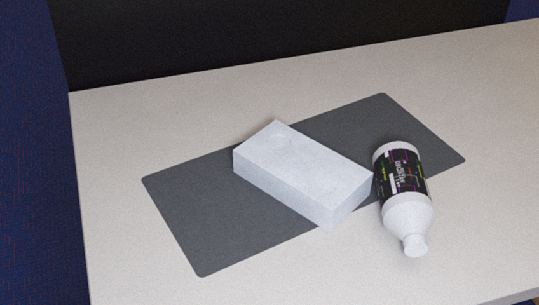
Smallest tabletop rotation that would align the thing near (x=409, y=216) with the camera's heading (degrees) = 1
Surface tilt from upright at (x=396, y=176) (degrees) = 67
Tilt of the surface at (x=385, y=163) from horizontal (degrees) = 44
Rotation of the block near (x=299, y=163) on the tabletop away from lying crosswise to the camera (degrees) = 41
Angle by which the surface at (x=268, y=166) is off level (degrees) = 1
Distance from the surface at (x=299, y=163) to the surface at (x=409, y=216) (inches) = 7.0
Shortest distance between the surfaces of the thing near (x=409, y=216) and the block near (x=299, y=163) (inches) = 0.2
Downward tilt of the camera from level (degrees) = 42
